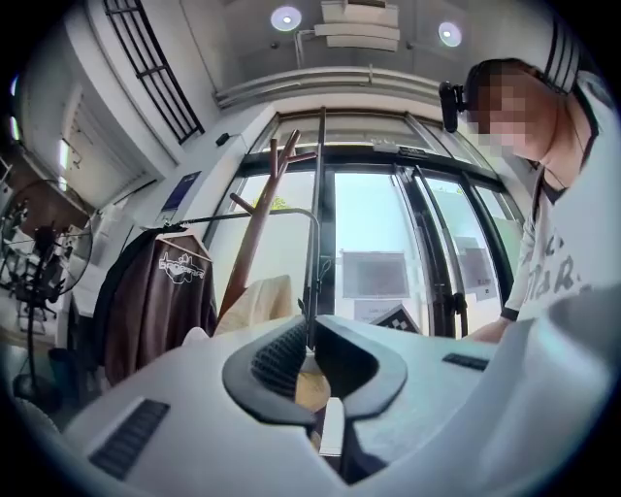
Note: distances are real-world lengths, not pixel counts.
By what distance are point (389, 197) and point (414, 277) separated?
0.71m

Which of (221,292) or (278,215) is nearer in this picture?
(221,292)

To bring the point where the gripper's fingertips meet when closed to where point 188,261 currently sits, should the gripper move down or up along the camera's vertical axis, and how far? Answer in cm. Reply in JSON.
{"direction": "down", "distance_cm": 3.9}

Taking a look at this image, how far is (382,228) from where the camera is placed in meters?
1.03

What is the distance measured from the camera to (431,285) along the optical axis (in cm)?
72.6

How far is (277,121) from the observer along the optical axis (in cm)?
239.1

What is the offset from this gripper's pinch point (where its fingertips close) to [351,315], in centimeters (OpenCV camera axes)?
(24.7, 36.0, 68.4)

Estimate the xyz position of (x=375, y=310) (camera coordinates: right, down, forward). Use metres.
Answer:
(0.398, 0.385, 0.790)

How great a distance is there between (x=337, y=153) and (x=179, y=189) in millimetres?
1619

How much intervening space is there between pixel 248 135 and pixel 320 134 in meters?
0.95

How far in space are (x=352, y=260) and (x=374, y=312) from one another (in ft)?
1.15

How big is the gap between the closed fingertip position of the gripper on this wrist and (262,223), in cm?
25.0

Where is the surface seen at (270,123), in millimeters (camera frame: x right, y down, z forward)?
(-675, -2176, 2131)

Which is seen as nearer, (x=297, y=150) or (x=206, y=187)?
(x=206, y=187)

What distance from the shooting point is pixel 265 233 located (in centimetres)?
117.6

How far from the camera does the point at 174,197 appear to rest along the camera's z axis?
3.437 ft

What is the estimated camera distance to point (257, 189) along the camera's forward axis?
1477 millimetres

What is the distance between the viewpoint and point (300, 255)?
1.04m

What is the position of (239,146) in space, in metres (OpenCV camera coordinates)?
(-0.822, -1.189, 1.460)

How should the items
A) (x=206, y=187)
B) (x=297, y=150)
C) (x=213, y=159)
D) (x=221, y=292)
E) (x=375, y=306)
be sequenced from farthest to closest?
(x=297, y=150), (x=213, y=159), (x=206, y=187), (x=221, y=292), (x=375, y=306)

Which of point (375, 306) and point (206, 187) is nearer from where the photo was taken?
point (375, 306)

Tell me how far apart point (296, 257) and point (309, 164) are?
1.04 m

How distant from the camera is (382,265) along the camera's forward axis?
90.5 cm

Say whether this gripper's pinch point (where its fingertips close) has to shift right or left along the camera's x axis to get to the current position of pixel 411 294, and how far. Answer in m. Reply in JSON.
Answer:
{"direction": "right", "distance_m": 0.650}

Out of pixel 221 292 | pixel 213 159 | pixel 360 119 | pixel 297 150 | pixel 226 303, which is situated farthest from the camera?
pixel 360 119

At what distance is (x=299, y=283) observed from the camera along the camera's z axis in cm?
94.8

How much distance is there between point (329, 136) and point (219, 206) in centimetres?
190.7
